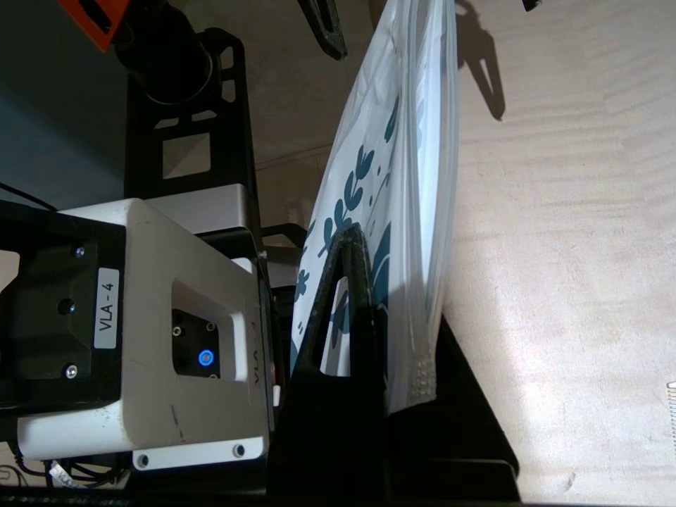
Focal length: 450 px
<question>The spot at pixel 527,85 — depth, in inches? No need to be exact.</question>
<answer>Roughly 13 in from the viewpoint.</answer>
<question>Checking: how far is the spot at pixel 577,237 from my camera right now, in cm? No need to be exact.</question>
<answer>Around 29 cm.</answer>
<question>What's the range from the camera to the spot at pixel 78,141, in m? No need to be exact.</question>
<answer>It's 1.00 m away.</answer>
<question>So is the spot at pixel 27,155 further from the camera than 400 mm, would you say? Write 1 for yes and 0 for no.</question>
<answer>1</answer>
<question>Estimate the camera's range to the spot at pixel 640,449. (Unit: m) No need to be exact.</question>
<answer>About 0.25 m.</answer>
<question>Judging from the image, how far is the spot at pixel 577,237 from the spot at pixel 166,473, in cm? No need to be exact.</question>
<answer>Around 42 cm.</answer>
